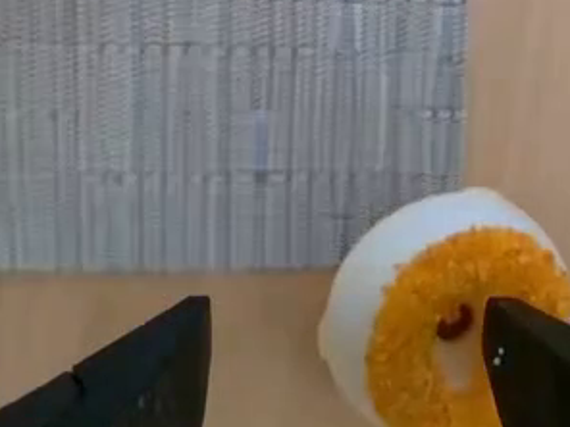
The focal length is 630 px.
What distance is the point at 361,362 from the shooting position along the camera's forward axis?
11.7 centimetres

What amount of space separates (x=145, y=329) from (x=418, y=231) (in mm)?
58

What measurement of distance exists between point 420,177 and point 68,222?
0.075m

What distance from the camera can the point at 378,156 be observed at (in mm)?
136

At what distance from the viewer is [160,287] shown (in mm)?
131

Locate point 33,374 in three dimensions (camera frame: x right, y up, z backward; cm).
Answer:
(-5.3, -3.4, -12.8)

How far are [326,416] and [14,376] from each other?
68 millimetres

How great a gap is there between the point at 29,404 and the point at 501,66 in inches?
4.60

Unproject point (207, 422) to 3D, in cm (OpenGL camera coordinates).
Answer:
(-1.7, -4.6, -13.6)

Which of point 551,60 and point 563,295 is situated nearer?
point 563,295

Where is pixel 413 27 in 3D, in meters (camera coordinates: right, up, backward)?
(0.027, 0.040, -0.133)

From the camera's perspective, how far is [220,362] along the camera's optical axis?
135 mm

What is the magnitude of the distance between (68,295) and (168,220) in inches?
1.02

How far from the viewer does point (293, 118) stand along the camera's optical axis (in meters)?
0.131

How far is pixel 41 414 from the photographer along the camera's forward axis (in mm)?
64

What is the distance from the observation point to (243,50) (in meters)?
0.128

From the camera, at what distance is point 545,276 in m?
0.118

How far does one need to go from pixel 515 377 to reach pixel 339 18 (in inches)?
3.09

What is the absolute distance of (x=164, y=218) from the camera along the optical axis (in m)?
0.129
